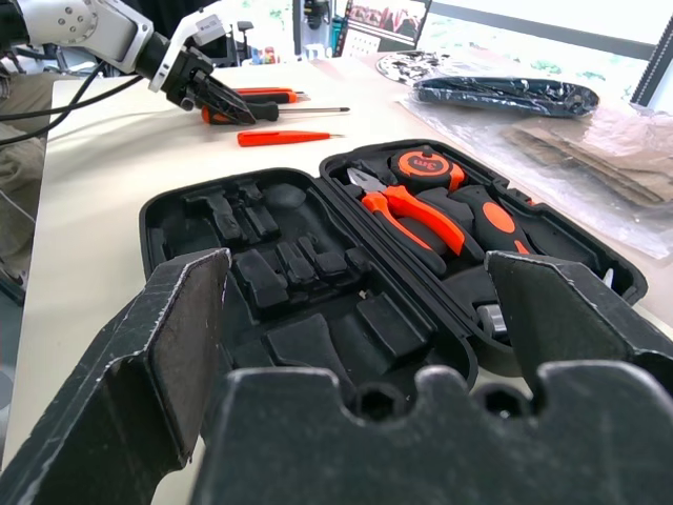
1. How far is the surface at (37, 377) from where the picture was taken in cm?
The depth is 22.7 centimetres.
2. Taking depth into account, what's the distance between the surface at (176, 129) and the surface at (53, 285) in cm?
I get 25.7 centimetres.
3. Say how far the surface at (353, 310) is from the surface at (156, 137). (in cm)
Around 33.7 centimetres.
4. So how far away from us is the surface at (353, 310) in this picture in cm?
I'd estimate 25.5 centimetres.
